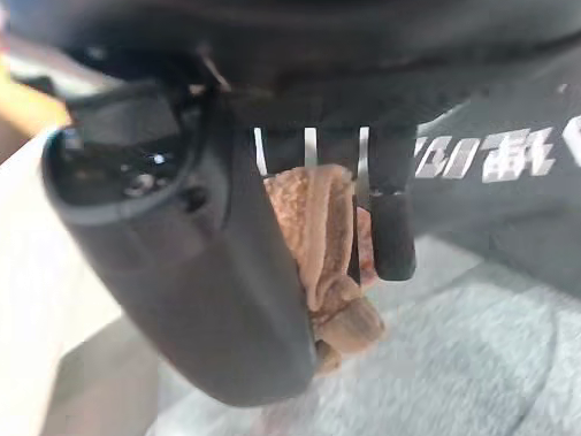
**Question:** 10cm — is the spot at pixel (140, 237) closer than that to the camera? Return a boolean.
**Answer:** True

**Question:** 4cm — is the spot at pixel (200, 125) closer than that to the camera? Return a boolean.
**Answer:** False

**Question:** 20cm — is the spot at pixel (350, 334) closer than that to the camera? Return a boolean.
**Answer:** True

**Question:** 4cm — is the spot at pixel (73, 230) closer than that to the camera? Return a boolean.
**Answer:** False

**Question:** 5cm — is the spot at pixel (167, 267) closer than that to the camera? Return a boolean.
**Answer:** False

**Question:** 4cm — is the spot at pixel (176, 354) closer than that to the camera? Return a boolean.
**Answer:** False

